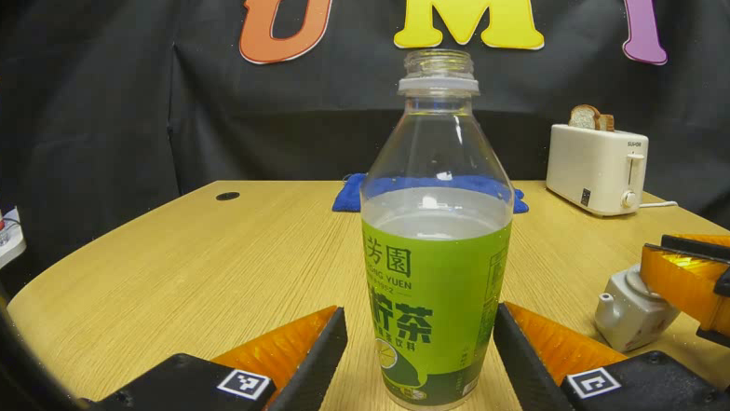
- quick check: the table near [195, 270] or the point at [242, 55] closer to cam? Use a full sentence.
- The nearer to the camera, of the table near [195, 270] and the point at [242, 55], is the table near [195, 270].
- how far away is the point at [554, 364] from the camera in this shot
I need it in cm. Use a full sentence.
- The camera sees the point at [554, 364] at a depth of 7.7 cm.
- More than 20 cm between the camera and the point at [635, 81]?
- yes
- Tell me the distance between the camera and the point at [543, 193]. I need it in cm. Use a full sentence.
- The z-distance from the camera to the point at [543, 193] is 49.3 cm.
